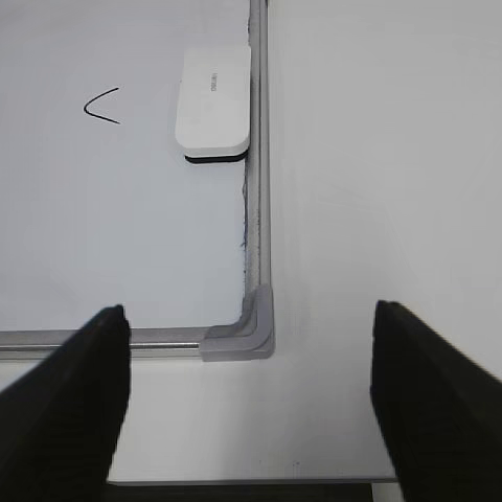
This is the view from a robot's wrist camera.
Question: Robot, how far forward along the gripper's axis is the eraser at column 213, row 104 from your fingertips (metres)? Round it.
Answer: approx. 0.33 metres

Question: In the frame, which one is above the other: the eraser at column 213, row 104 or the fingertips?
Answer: the eraser at column 213, row 104

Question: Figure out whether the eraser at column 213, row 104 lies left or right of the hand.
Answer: left

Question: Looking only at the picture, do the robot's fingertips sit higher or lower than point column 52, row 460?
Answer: higher

